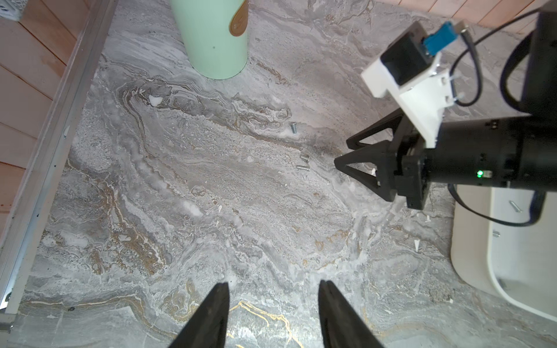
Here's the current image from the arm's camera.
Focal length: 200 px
What's the camera depth reading for the green pencil cup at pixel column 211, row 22 in inches?
=> 9.8 inches
Right or left: which way to slide the gripper toward the green pencil cup?
=> left
Say whether I should move up or down, in my camera's view, to point at the green pencil cup.
=> up
